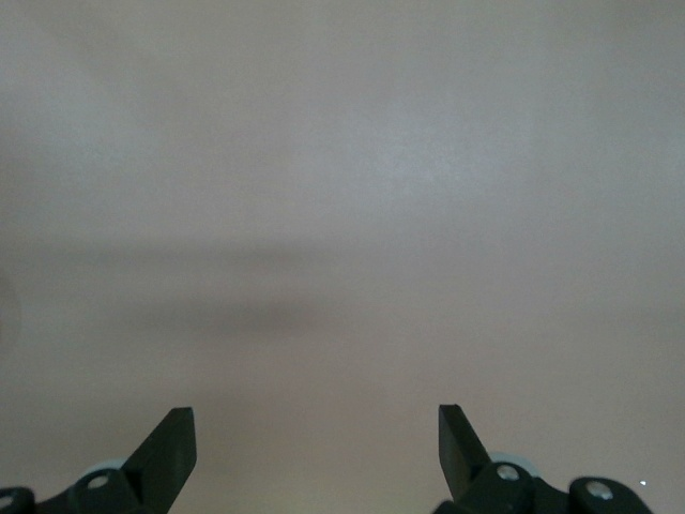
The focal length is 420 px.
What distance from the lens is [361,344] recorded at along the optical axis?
607mm

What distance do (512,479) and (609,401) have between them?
65.7 cm

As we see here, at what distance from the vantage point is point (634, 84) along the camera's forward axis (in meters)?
0.557

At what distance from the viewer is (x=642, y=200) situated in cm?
58.0

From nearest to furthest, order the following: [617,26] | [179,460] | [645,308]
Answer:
[179,460] < [617,26] < [645,308]

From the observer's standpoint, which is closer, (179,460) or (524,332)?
(179,460)

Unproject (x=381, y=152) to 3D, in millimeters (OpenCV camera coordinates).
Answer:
(50, -145, 567)

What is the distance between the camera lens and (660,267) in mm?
594

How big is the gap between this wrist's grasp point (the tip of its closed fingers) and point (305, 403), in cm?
48.4

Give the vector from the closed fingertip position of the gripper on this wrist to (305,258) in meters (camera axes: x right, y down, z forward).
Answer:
(-0.045, -0.060, 0.424)

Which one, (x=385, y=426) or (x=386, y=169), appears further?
(x=385, y=426)

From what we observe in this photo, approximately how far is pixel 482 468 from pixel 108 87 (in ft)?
2.080

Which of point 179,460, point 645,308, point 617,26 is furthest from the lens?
point 645,308

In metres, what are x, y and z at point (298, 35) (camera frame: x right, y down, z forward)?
(-0.062, -0.295, 0.544)

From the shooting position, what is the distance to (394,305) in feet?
1.966

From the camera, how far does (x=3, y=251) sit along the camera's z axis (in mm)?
582

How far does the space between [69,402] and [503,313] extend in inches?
25.99

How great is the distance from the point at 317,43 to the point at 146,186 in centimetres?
30.4

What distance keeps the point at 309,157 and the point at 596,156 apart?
1.306 ft

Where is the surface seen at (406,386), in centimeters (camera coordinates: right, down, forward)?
(9.1, 19.0, 61.7)

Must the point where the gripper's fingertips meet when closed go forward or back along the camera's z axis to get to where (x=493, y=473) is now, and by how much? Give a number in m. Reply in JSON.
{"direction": "back", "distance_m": 0.060}

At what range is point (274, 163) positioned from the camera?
568 millimetres

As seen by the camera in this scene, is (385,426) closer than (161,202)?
No

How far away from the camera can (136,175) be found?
569 mm

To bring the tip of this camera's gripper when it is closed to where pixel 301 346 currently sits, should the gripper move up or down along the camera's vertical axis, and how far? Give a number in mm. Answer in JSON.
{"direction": "down", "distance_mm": 69}

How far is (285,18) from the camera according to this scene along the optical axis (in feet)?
1.775

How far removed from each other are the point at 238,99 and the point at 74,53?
0.223m
